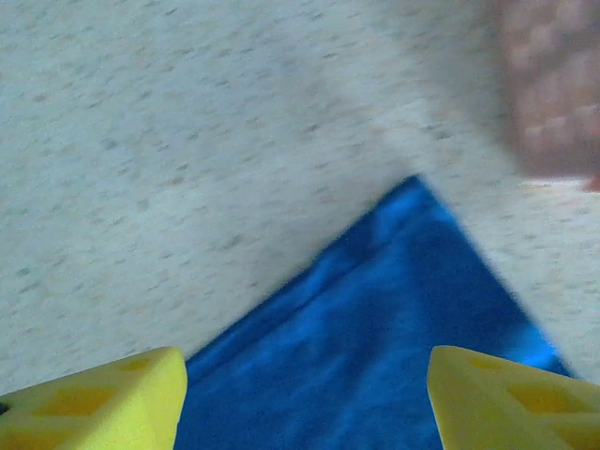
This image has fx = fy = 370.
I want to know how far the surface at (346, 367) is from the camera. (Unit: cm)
16.4 centimeters
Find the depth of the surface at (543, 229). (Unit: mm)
152 millimeters
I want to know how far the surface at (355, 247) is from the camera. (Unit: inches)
6.3 inches
